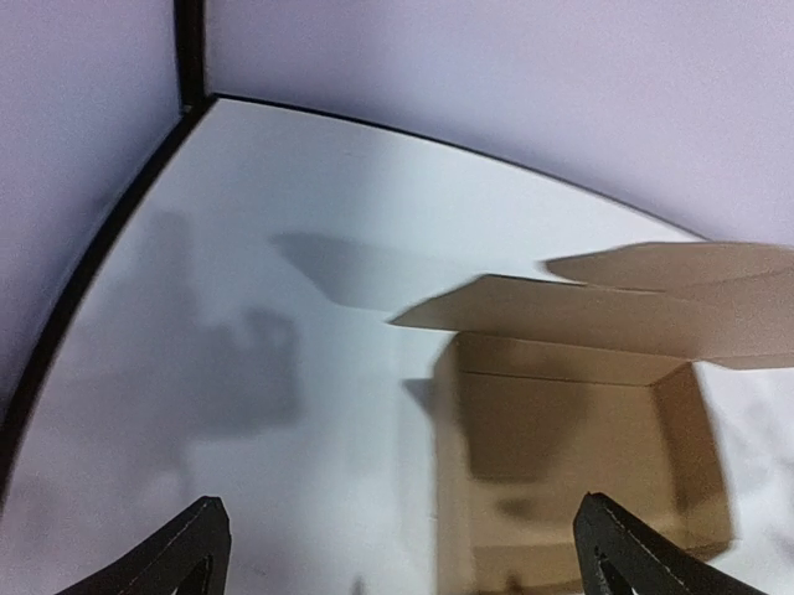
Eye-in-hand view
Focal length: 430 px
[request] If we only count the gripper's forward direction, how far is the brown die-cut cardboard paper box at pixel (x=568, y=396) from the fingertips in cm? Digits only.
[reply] 22.1
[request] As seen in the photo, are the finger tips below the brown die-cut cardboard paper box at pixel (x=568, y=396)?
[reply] yes
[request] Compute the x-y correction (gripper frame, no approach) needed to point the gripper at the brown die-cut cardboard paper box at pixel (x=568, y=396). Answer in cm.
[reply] 15.8 right, then 13.2 down
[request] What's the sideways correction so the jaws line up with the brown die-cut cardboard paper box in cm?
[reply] 15.8 right
